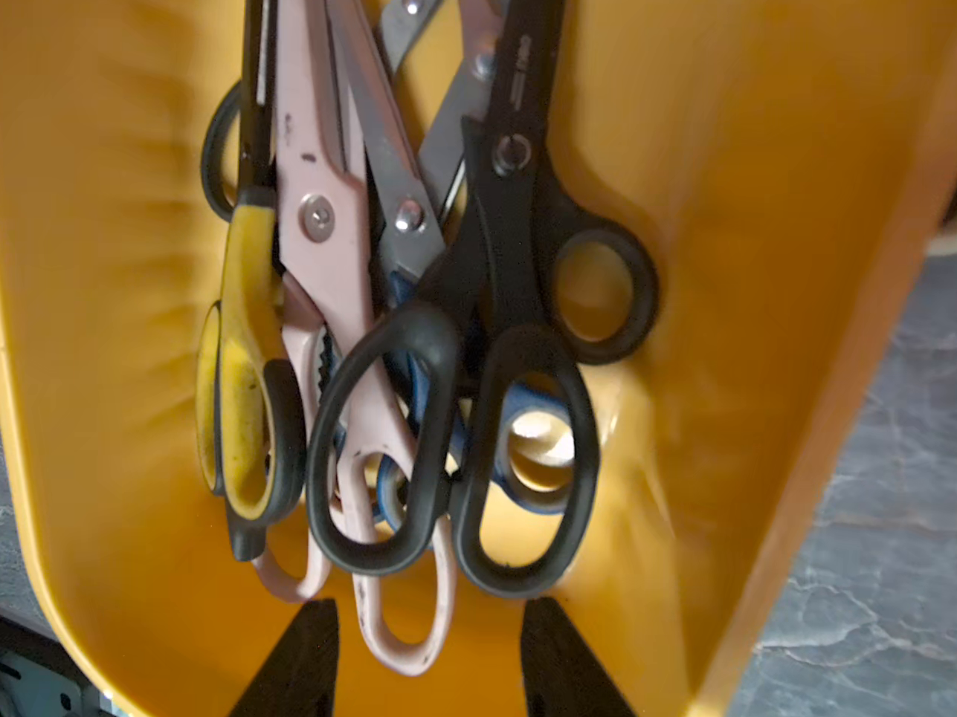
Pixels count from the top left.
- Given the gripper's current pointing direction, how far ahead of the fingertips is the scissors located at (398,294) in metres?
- approx. 0.066 m
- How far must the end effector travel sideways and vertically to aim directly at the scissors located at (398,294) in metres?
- left by 0.008 m / up by 0.039 m
